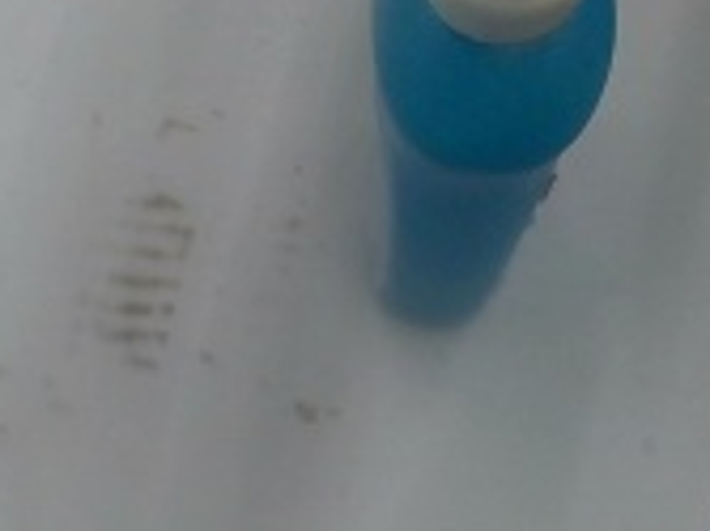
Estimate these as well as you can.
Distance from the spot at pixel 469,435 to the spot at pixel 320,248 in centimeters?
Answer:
9.1 centimeters
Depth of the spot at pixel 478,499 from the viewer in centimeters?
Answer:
34.3 centimeters
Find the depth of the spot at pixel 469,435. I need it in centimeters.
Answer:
34.9 centimeters
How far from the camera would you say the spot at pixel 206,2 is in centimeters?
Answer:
39.5 centimeters
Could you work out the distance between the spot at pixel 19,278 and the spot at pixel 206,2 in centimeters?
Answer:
14.1 centimeters
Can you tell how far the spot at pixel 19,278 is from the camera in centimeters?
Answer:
36.2 centimeters
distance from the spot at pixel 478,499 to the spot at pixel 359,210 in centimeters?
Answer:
11.9 centimeters
